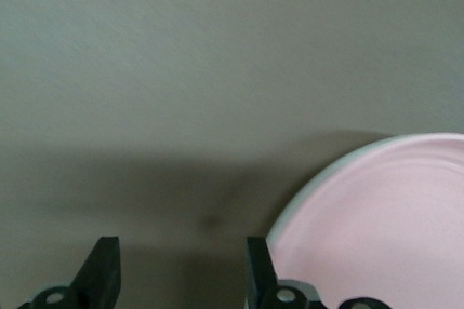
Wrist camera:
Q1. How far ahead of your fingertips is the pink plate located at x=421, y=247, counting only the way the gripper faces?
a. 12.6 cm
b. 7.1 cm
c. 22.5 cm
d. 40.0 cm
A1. b. 7.1 cm

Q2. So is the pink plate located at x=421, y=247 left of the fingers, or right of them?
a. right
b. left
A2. a. right

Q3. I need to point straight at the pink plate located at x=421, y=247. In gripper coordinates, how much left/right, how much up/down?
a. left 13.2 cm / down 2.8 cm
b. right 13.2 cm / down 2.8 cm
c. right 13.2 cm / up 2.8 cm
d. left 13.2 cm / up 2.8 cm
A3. b. right 13.2 cm / down 2.8 cm

